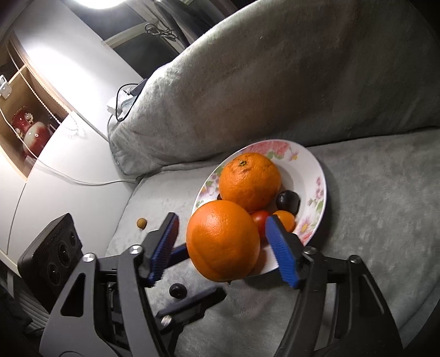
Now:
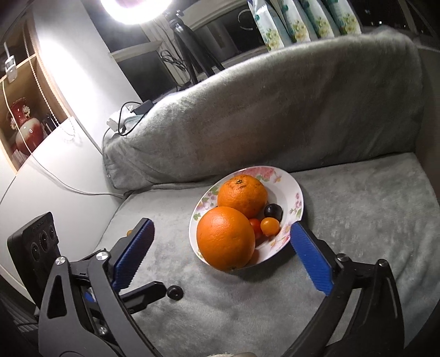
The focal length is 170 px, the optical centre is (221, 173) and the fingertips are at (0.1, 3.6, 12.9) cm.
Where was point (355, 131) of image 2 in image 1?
[388, 94]
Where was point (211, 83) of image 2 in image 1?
[196, 46]
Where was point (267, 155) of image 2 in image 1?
[279, 125]
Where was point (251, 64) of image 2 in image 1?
[241, 13]
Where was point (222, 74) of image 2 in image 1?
[208, 32]
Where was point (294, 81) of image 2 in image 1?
[301, 25]
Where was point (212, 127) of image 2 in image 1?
[206, 97]
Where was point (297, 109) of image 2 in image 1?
[311, 63]
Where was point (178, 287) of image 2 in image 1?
[182, 286]
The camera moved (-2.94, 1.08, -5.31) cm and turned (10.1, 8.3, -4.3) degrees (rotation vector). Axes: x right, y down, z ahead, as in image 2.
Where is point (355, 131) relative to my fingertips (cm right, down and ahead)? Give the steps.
In image 1: (388, 94)
Lens distortion: too large to triangulate
Estimated depth ≈ 18.5 cm
Right of the camera ≈ 19.6 cm
Down from the camera ≈ -6.2 cm
Offset = (right, down, depth) - fingertips = (19.6, -6.2, 18.5) - (0.1, 3.6, 12.9) = (19.5, -9.8, 5.6) cm
Would the fingertips close on that exact spot? no
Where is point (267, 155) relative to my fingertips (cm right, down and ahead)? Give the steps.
In image 1: (279, 125)
Lens distortion: too large to triangulate
Estimated depth ≈ 27.6 cm
Right of the camera ≈ 7.7 cm
Down from the camera ≈ -3.0 cm
Offset = (right, down, depth) - fingertips = (7.7, -3.0, 27.6) - (0.1, 3.6, 12.9) = (7.6, -6.6, 14.7) cm
Would the fingertips close on that exact spot? no
